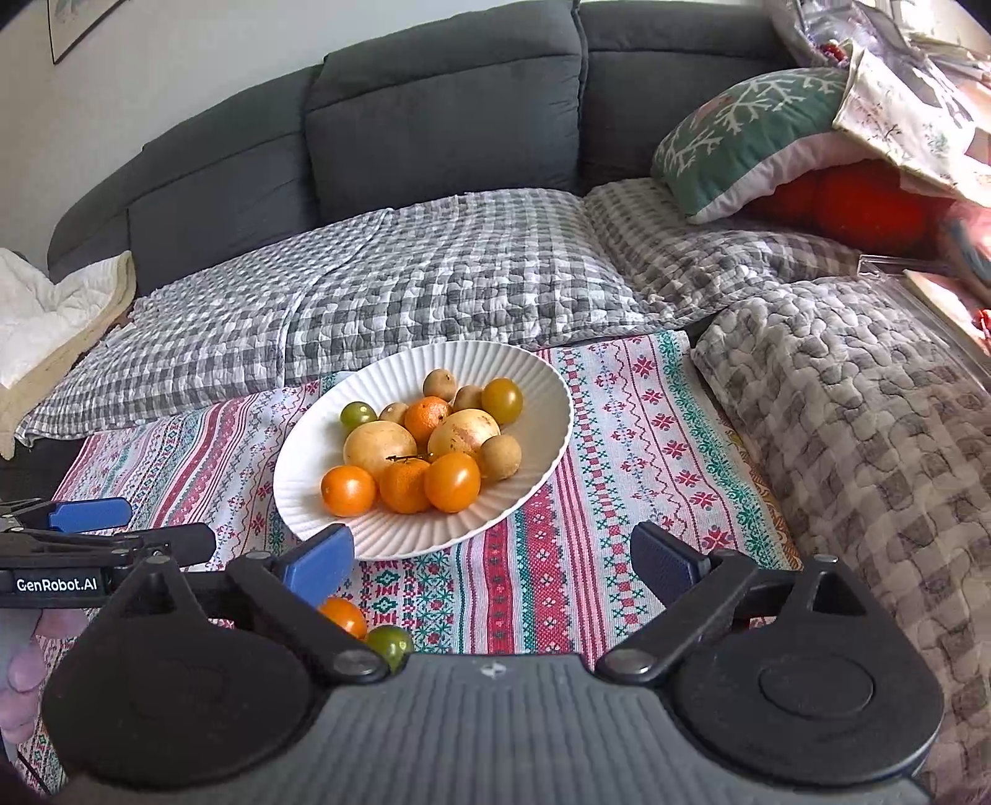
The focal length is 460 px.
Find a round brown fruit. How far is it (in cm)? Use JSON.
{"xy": [500, 457], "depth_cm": 26.4}
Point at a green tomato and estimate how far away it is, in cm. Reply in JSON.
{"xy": [390, 641], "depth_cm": 20.9}
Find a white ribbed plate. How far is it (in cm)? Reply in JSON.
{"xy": [383, 535], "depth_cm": 25.7}
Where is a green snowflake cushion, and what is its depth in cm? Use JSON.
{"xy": [765, 132], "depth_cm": 33.5}
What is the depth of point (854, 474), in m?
0.194
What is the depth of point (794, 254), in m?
0.351
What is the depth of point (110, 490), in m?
0.387
